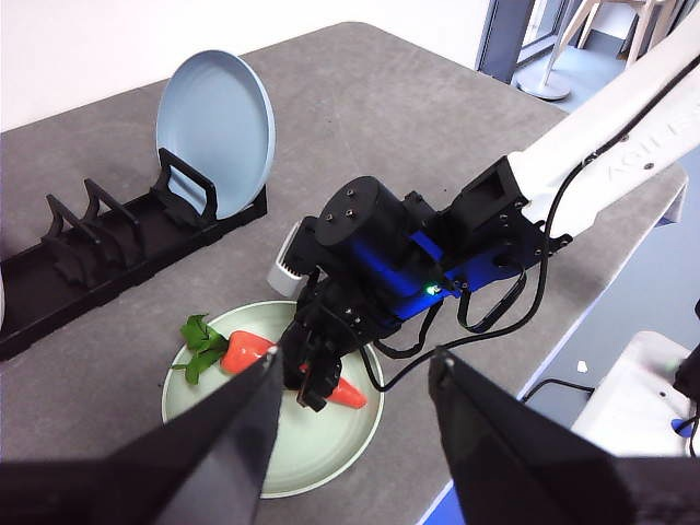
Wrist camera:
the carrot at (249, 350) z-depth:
485 mm.
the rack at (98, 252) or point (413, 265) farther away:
The rack at (98, 252).
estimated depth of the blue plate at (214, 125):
624 mm.
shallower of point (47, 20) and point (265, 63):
Point (47, 20).
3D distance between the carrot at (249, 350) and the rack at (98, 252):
194 mm.
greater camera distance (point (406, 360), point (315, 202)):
Point (315, 202).
